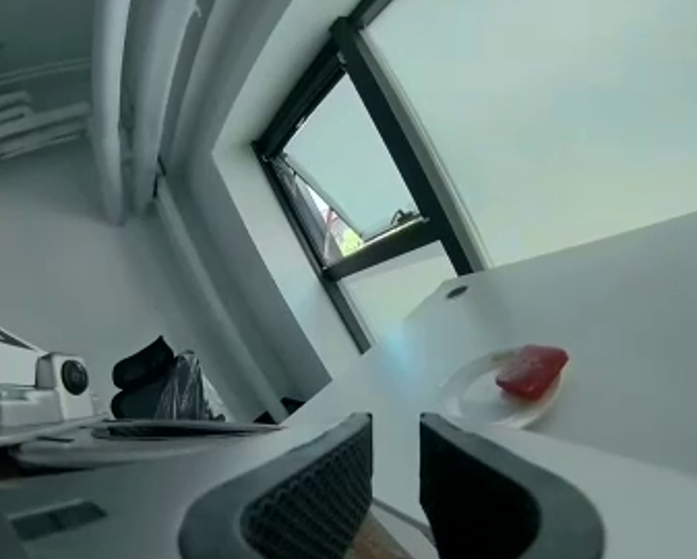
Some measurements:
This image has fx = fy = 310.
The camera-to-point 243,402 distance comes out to 2.36 meters.
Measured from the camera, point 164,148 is 1.80 meters away.
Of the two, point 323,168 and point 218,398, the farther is point 323,168.
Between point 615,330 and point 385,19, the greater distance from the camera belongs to point 385,19.
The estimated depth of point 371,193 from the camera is 1.62 meters.
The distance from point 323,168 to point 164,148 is 1.08 meters.
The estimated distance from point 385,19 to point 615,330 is 1.23 meters.
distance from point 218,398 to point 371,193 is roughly 1.28 meters
